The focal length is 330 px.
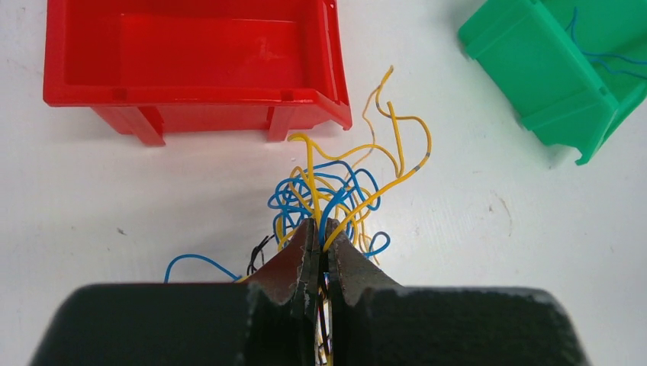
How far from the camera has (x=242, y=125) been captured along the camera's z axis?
0.811ft

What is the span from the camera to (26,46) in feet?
0.786

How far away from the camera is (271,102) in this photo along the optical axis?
0.193 meters

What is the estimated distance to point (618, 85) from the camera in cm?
33.1

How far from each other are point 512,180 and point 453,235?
0.284ft

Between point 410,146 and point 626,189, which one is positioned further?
point 626,189

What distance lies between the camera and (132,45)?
0.834 ft

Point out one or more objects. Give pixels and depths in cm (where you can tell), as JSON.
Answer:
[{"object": "green bin", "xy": [549, 76], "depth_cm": 28.0}, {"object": "red bin", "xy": [191, 57], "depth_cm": 26.3}, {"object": "blue wire", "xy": [603, 55]}, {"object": "cables", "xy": [336, 191]}]

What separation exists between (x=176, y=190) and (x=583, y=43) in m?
0.417

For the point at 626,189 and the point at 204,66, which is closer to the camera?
the point at 204,66

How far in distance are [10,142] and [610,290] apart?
1.722 ft

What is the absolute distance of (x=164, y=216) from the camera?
24.1 cm

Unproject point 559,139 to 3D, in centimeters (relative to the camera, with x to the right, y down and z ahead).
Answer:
(22.0, -4.8, 31.1)

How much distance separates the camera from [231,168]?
258 millimetres

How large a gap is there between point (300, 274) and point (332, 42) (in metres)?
0.224

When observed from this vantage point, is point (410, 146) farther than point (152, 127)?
Yes

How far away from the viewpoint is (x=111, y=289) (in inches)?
1.29

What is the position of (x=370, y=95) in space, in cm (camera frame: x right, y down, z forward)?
(3.8, -8.4, 29.7)
